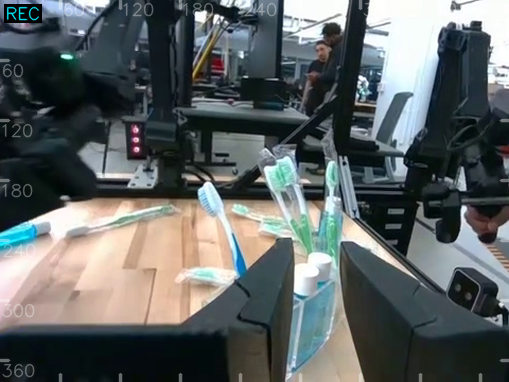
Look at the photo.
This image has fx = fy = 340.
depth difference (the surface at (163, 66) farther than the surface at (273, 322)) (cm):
52.2
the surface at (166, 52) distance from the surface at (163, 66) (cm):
2.2
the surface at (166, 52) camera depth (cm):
57.6
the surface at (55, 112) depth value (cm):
31.2
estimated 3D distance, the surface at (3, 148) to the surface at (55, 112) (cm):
5.0
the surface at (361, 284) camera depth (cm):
8.1
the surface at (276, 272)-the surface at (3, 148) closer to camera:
surface at (276, 272)
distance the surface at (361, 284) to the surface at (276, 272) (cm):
2.1
